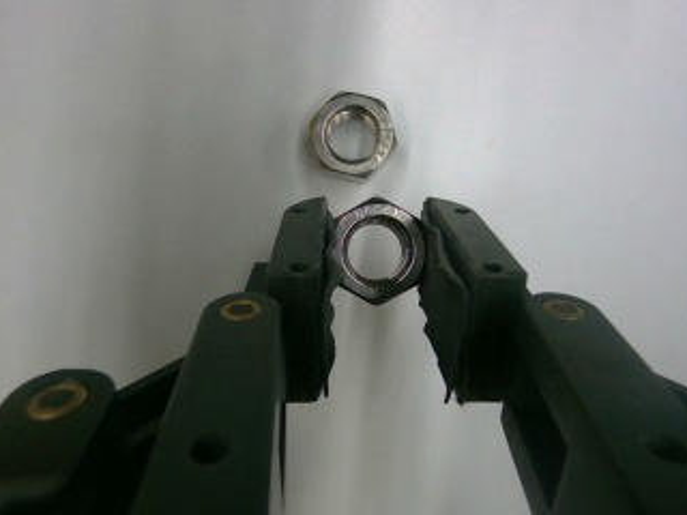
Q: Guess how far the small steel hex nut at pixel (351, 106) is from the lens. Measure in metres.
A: The small steel hex nut at pixel (351, 106) sits about 0.121 metres away.
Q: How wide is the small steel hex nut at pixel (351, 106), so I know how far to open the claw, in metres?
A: My estimate is 0.023 metres.
